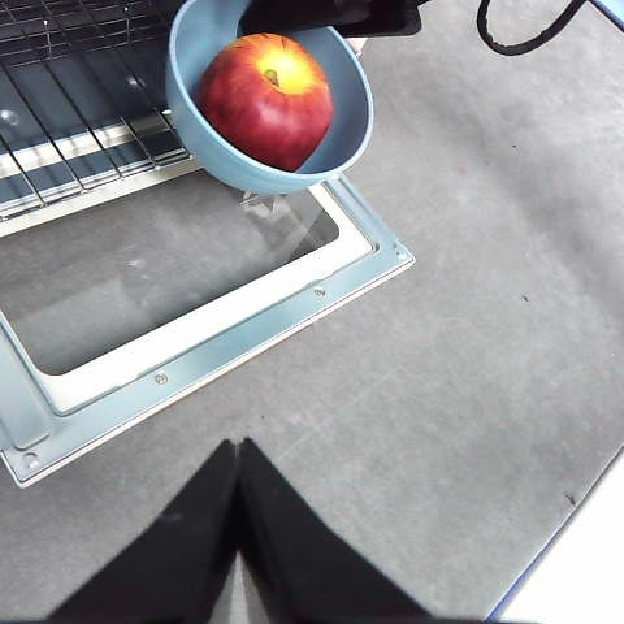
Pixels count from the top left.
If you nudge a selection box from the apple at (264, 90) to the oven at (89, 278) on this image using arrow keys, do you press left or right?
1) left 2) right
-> 1
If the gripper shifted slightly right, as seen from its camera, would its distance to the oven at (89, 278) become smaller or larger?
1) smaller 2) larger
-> 2
